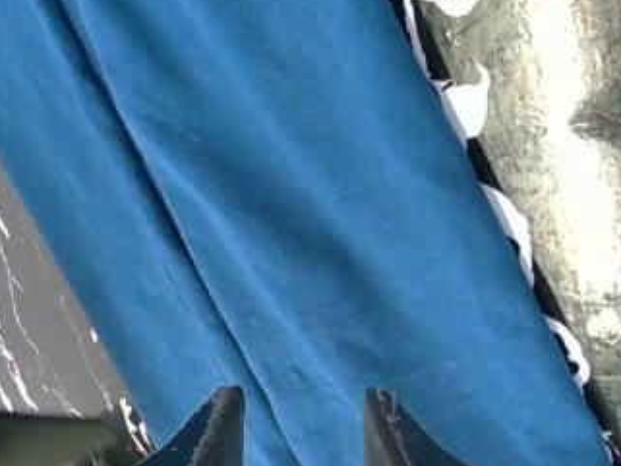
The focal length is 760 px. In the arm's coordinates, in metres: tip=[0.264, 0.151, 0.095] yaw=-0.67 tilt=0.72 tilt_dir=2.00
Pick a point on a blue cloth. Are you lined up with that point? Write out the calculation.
Blue cloth: pixel (157, 20)
Going straight down, the gripper lands at: (486, 250)
Gap right in the picture: about -0.112 m
Gap up in the picture: about 0.046 m
Picture right, in the arm's axes = (cos(yaw), sin(yaw)) = (cos(-0.67), sin(-0.67)) = (0.784, -0.621)
Picture up, in the arm's axes = (-sin(yaw), cos(yaw)) = (0.621, 0.784)
Move = gap right * picture right + gap up * picture up = -0.112 * (0.784, -0.621) + 0.046 * (0.621, 0.784) = (-0.059, 0.106) m
Target = tip + move = (0.264, 0.151) + (-0.059, 0.106) = (0.205, 0.257) m
Length of the move = sqrt((-0.059)^2 + 0.106^2) = 0.121 m
Lined up (within 0.02 m)? 0.121 >= 0.02, so no
